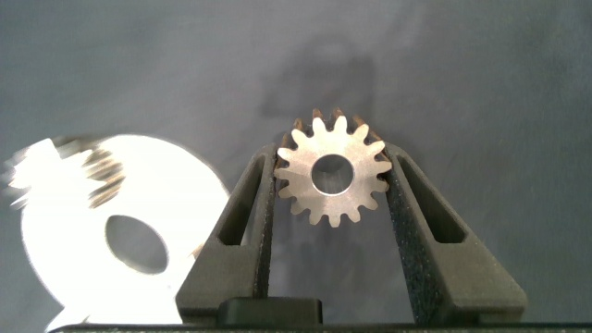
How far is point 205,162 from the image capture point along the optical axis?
7.09 inches

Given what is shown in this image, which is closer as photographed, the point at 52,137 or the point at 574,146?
the point at 574,146

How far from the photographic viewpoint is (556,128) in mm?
160

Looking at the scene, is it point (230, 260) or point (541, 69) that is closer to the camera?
point (230, 260)

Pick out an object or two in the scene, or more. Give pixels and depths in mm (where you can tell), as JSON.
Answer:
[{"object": "white disc", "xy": [139, 235], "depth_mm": 197}, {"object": "smaller gear", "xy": [330, 176]}]

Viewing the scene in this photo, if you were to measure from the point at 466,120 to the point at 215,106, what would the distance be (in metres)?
0.140

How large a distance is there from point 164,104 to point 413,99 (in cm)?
14.2

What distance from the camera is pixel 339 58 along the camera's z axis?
0.528 feet

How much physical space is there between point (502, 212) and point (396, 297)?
8.3cm

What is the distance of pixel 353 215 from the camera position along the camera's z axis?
11.1 centimetres

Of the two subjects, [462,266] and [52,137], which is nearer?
[462,266]

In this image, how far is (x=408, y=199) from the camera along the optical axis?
0.294 ft

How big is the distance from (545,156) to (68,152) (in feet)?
0.888

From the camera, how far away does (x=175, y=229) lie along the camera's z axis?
0.622 feet

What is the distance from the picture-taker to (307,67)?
163 millimetres

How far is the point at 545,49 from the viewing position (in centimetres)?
15.1

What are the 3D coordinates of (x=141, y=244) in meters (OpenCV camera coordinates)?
(-0.105, 0.052, 0.199)

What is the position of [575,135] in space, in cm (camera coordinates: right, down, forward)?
(14.8, -1.7, 16.0)
